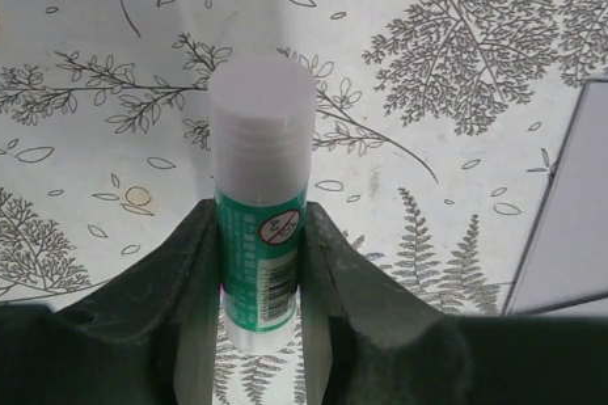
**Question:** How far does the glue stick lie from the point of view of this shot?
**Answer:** 10.0 cm

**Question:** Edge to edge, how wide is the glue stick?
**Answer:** 1.8 cm

